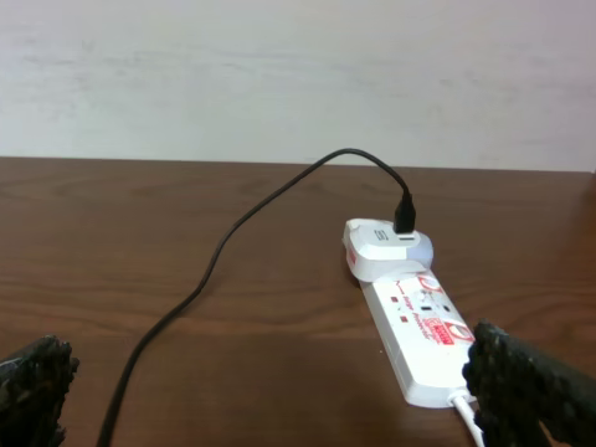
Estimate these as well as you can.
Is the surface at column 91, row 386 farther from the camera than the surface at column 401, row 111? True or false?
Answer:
False
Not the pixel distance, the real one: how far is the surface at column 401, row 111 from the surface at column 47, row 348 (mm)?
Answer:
About 597 millimeters
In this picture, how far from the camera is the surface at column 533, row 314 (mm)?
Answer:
About 382 millimeters
